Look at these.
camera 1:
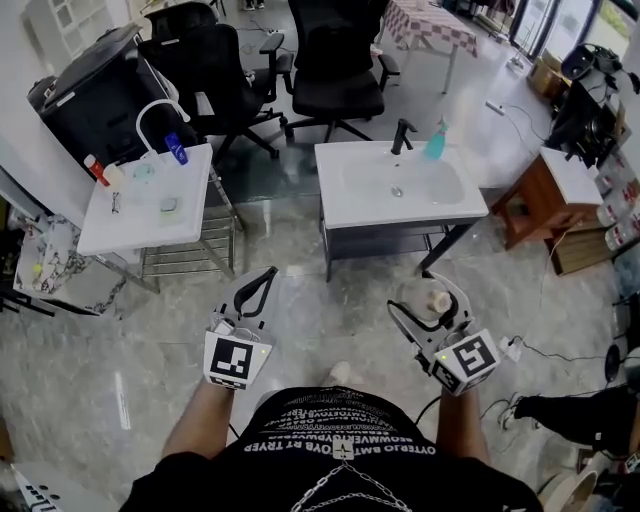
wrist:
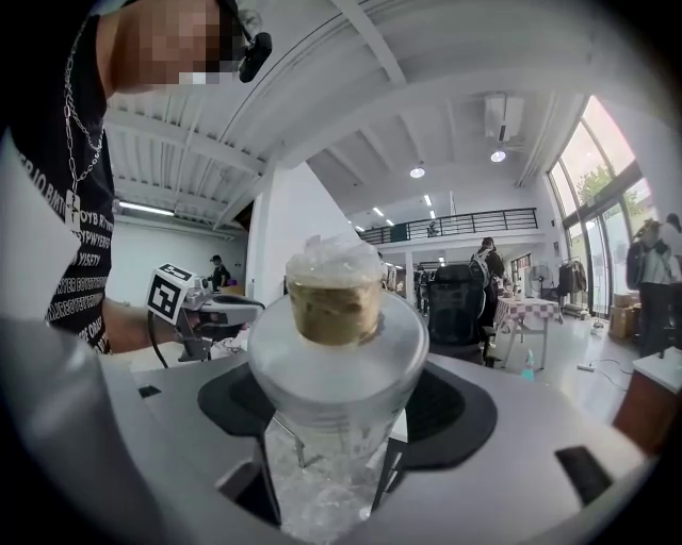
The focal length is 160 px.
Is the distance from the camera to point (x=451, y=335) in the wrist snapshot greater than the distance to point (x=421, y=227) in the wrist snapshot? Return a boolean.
false

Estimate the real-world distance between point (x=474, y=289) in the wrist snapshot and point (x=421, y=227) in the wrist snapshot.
Roughly 5.85 m.

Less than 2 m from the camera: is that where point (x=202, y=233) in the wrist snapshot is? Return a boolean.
false

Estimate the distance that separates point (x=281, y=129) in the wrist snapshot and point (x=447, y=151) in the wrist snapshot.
Somewhere around 6.23 m.

